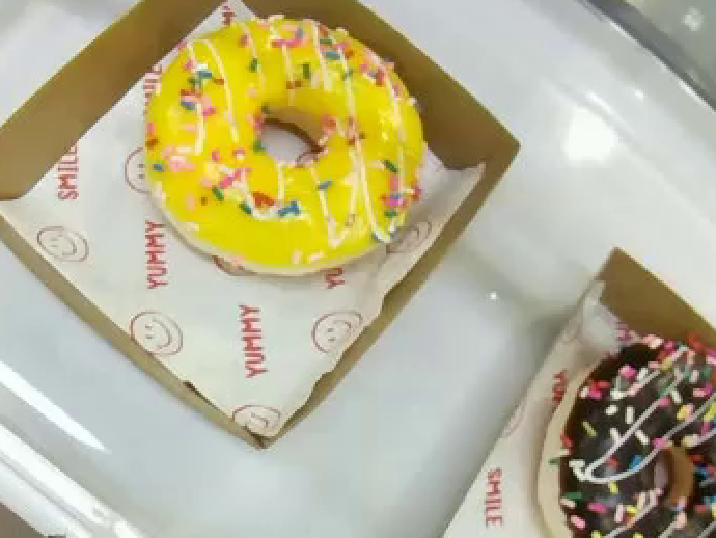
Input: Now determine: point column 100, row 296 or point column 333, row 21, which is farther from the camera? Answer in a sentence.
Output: Of point column 100, row 296 and point column 333, row 21, the camera is farther from point column 333, row 21.
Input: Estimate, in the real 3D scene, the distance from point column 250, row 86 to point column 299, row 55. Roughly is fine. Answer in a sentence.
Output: As the crow flies, point column 250, row 86 to point column 299, row 55 is 21mm.
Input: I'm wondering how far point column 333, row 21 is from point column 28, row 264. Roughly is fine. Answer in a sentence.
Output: The estimated distance from point column 333, row 21 to point column 28, row 264 is 139mm.
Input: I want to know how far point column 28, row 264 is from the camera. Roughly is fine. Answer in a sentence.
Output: Point column 28, row 264 is at a depth of 224mm.
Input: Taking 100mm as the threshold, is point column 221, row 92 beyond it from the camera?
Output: yes
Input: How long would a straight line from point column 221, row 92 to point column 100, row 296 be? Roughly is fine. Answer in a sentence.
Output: Between point column 221, row 92 and point column 100, row 296, the distance is 76mm.
